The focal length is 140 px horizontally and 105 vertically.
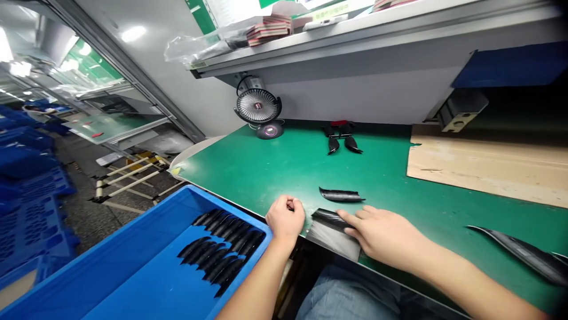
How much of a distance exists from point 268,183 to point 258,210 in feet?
0.346

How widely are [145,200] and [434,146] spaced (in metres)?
2.847

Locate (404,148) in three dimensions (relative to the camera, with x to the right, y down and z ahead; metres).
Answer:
(0.378, -0.047, 0.465)

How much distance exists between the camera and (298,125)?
75.0 cm

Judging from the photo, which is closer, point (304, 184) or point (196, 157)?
point (304, 184)

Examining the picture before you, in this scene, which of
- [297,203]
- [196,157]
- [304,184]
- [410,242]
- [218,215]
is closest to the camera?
[410,242]

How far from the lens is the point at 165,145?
1981 mm

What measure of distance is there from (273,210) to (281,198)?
37mm

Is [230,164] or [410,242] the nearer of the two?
[410,242]

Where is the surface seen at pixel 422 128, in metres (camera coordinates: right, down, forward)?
(0.506, -0.156, 0.538)

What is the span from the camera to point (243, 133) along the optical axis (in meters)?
0.794

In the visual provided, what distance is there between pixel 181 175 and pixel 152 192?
1.980 meters

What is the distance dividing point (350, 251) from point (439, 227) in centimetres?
19.1

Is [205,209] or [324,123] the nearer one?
[205,209]

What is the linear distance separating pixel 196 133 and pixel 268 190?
1.742 meters

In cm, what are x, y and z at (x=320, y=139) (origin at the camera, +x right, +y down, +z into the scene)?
(13.0, -11.6, 59.5)

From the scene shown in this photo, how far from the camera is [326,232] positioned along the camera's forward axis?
294 mm

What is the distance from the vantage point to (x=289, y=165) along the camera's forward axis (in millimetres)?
497

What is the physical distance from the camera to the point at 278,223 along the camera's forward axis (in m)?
0.293

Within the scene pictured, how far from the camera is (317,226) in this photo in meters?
0.306

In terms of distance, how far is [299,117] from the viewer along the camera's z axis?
77.8cm

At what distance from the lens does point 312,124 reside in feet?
2.383

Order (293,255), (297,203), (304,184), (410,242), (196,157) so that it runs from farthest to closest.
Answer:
(196,157) > (293,255) > (304,184) > (297,203) > (410,242)
